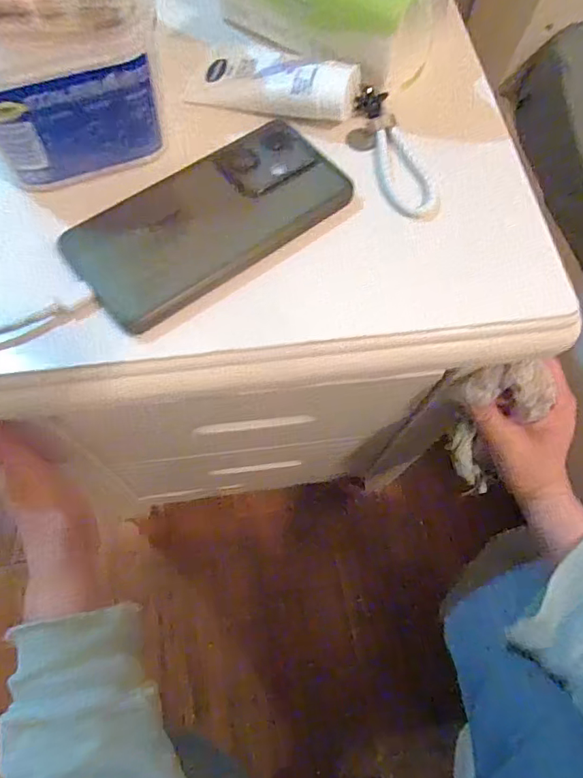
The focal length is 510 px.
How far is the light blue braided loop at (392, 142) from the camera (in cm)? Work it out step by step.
Edge pixels: (361, 86), (426, 218)
True span across the view ≈ 9.5 cm
Apparent span = √((426 - 361)² + (218 - 86)²) = 147 px
Depth = focal length × true span / apparent span = 510 × 9.5 / 147 = 33.0 cm
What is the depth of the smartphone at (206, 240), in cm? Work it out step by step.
Edge pixels: (91, 291), (318, 149)
True span across the view ≈ 15.7 cm
Apparent span = √((318 - 91)² + (291 - 149)²) = 268 px
Depth = focal length × true span / apparent span = 510 × 15.7 / 268 = 29.9 cm
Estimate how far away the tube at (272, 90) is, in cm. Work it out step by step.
Edge pixels: (191, 80), (353, 106)
True span across the view ≈ 11.0 cm
Apparent span = √((353 - 191)² + (106 - 80)²) = 164 px
Depth = focal length × true span / apparent span = 510 × 11.0 / 164 = 34.2 cm
